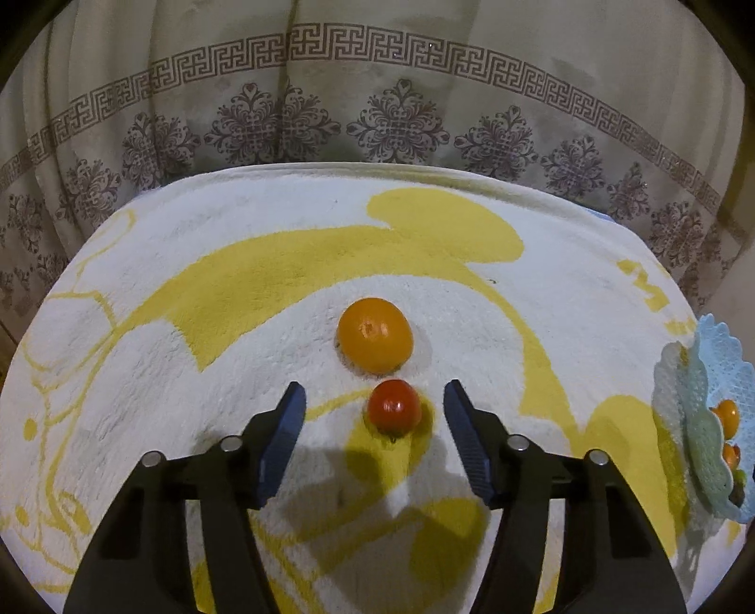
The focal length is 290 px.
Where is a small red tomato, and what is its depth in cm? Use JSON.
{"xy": [394, 407], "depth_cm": 12.5}
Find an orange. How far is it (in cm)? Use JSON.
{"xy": [374, 334], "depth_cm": 14.3}
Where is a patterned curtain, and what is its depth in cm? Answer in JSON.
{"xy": [377, 118], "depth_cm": 32.2}
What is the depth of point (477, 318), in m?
0.18
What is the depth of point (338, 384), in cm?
14.9
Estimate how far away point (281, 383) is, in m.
0.14
